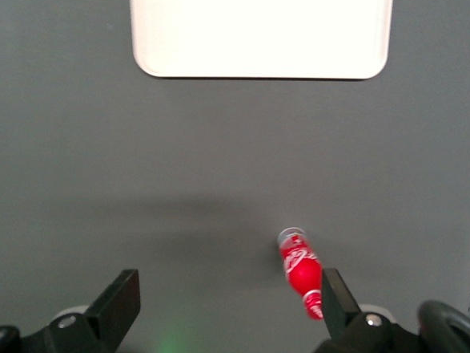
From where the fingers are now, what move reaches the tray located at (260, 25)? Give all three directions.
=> right: 2.9 cm, up: 22.3 cm and forward: 32.6 cm
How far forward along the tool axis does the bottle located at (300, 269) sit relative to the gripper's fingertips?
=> 25.3 cm
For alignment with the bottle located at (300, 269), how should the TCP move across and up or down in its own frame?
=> right: 8.3 cm and down: 11.9 cm
